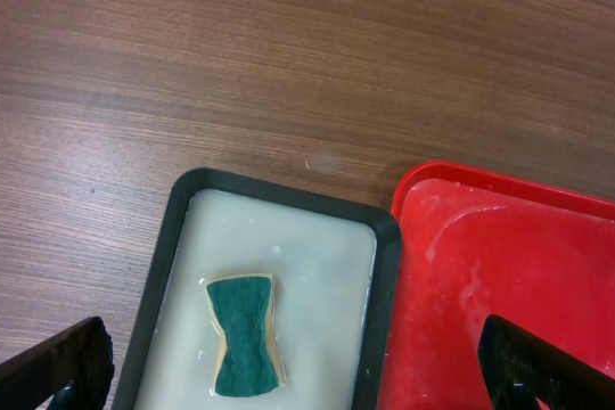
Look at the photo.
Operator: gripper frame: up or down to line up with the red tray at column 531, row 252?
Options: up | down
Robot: down
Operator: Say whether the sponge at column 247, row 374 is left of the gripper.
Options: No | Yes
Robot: Yes
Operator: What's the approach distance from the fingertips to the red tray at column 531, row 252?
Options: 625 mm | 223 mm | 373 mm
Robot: 223 mm
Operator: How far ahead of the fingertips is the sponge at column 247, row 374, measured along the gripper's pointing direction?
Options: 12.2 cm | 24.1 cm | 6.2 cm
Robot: 12.2 cm
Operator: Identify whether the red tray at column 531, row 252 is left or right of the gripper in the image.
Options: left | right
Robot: right
